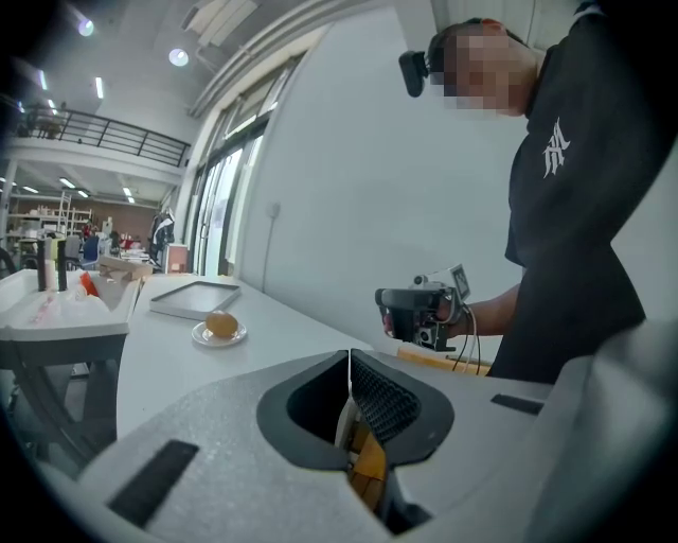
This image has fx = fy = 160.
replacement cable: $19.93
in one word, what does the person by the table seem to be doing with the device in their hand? operating
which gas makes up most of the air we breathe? nitrogen
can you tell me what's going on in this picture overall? someone in a dark t-shirt with a device strapped to their head is standing at a white table, holding a gadget with cables. a rounded brown item sits on a little dish near a shallow tray, and dark gripper jaws fill the foreground. behind that is a big bright workspace with an upper level and cluttered shelves.
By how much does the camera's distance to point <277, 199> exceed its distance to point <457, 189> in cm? Approx. 41.6 centimeters.
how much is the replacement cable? $19.93
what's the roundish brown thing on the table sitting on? a small white plate
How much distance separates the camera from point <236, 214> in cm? Approx. 169.1 centimeters.
